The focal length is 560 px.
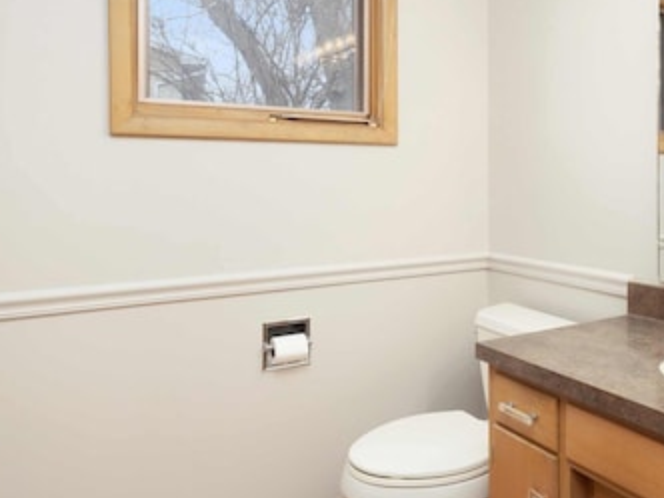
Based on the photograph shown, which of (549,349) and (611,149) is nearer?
(549,349)

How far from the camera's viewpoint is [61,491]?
1.75 m

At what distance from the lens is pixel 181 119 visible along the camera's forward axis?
175 centimetres

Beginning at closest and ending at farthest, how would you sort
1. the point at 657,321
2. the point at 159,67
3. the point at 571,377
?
the point at 571,377 < the point at 657,321 < the point at 159,67

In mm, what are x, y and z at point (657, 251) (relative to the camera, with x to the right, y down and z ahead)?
(981, 8, 1555)

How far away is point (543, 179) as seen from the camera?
194 centimetres

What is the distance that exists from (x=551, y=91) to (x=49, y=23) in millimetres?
1575

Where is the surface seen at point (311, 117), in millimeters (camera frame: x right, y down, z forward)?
(-64, -470, 1947)

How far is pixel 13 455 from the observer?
1693 millimetres

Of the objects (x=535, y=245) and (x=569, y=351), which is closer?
(x=569, y=351)

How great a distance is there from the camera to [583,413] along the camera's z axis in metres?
1.13

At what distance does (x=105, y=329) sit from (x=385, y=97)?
1.16m

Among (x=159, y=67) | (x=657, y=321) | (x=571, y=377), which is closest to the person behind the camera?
(x=571, y=377)

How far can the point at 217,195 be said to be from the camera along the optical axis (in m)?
1.81

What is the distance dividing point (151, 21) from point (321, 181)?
2.38ft

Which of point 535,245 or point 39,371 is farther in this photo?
point 535,245

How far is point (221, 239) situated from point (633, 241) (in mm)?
1301

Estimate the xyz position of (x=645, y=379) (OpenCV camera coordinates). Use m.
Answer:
(0.65, 0.27, 1.10)

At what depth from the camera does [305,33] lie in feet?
6.45

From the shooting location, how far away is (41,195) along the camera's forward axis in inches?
64.4

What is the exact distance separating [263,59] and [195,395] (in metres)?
1.12

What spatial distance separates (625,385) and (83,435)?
1.46m

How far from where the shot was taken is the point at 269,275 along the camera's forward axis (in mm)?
1893
